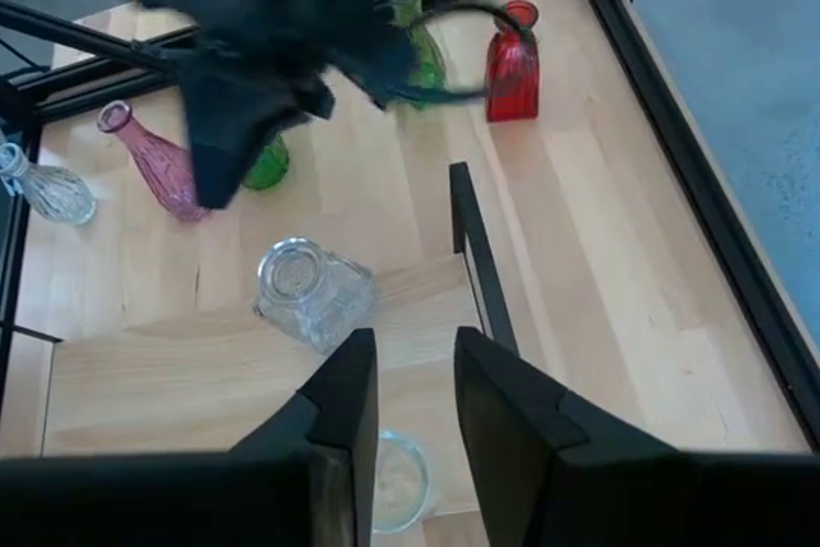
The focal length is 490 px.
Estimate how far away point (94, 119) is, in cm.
65.4
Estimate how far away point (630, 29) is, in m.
0.513
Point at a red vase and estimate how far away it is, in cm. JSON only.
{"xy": [510, 55], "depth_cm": 45.3}
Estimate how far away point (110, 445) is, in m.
0.427
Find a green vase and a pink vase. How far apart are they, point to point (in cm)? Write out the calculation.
Green vase: at (272, 169), depth ≈ 53.2 cm
Pink vase: at (164, 160), depth ≈ 49.1 cm
Offset in the image plane ≈ 10.1 cm
Depth offset = 53.2 − 49.1 = 4.1 cm
Straight-line distance = √(offset in the image plane² + depth offset²) = √(10.1² + 4.1²) = 10.9 cm
